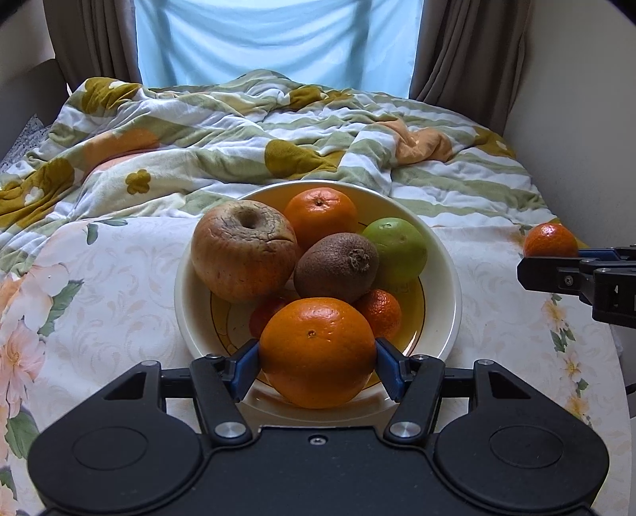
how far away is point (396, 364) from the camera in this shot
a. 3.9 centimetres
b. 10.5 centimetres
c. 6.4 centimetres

b

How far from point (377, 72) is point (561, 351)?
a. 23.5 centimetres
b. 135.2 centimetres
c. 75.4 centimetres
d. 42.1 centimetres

b

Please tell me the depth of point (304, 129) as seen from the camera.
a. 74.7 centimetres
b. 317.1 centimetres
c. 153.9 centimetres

a

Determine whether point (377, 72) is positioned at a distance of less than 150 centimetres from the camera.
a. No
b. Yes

b

